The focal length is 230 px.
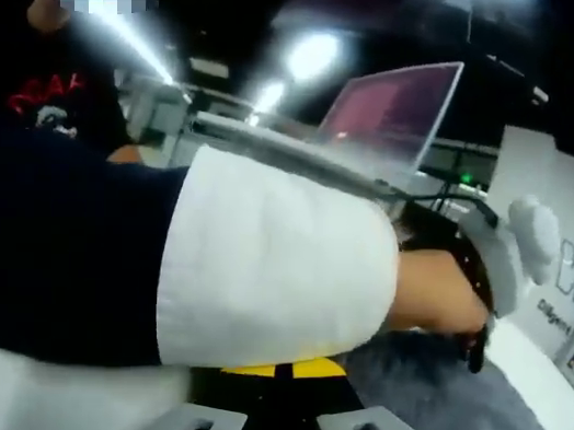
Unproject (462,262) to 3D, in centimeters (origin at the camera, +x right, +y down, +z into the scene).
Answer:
(13.5, 3.1, 13.7)

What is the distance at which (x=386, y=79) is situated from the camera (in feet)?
1.232

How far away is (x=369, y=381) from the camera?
114mm

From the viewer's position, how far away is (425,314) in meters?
0.110

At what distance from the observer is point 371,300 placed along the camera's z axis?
0.291 ft

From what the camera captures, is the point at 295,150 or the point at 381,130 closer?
the point at 295,150

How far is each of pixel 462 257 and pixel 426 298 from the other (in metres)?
0.066

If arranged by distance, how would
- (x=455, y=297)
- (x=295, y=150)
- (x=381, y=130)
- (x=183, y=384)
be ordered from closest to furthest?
(x=183, y=384) → (x=455, y=297) → (x=295, y=150) → (x=381, y=130)

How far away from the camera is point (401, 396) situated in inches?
4.05

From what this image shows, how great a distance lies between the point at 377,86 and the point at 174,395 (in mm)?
525

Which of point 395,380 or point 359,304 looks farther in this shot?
point 395,380

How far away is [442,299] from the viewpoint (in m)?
0.108

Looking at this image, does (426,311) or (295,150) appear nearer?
(426,311)

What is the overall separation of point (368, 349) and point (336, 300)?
0.101m

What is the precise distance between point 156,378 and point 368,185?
0.805 feet

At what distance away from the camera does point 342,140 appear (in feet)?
1.438

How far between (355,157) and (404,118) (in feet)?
0.364

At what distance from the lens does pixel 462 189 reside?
8.917 feet

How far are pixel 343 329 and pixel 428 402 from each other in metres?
0.111

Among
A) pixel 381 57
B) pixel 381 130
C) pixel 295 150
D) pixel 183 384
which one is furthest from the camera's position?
pixel 381 57

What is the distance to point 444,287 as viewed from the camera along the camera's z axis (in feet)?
0.361

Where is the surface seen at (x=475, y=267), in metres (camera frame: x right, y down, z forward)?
(0.142, 0.033, 0.128)

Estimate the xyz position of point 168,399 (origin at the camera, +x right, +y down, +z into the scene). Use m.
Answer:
(-0.050, 0.076, 0.065)
